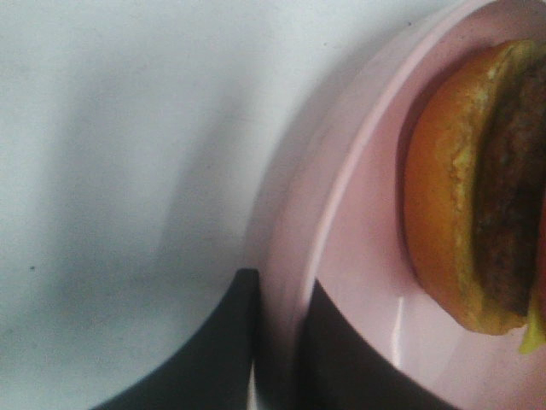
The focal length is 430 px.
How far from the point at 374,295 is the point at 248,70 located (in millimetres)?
79

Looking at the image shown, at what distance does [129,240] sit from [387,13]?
11.1cm

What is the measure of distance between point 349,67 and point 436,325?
0.095 metres

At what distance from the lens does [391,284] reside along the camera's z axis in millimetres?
139

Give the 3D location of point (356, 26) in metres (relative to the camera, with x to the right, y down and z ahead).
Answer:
(0.027, -0.053, 0.139)

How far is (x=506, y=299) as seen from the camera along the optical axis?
11.8cm

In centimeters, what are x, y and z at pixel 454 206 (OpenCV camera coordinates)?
(4.9, 0.4, 11.6)

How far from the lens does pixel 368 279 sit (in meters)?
0.134

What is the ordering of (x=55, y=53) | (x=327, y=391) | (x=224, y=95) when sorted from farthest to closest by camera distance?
(x=224, y=95), (x=55, y=53), (x=327, y=391)

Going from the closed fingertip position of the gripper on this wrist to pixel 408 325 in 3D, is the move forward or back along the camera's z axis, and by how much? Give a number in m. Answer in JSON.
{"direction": "forward", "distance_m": 0.026}

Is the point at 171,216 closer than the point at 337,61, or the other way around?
the point at 171,216

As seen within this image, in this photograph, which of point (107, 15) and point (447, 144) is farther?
point (447, 144)

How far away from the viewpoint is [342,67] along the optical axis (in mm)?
138

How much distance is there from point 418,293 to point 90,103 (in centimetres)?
11.6

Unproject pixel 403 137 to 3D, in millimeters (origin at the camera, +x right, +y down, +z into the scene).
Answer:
(40, -16, 132)

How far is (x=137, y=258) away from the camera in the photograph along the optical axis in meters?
0.111

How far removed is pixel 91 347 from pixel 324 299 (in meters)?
0.059

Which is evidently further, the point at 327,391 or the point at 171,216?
the point at 171,216

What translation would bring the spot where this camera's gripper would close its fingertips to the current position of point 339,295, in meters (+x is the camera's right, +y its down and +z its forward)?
(0.019, 0.000, 0.006)

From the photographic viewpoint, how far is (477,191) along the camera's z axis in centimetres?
11.8

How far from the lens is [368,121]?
0.090m

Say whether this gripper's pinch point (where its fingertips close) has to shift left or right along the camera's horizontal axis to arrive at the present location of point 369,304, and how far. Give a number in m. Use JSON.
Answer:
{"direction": "right", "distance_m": 0.030}

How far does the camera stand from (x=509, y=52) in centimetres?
11.8

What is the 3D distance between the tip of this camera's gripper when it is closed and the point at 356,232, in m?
0.032

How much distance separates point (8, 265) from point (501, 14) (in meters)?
0.143

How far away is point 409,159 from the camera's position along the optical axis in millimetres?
130

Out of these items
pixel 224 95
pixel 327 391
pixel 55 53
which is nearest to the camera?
pixel 327 391
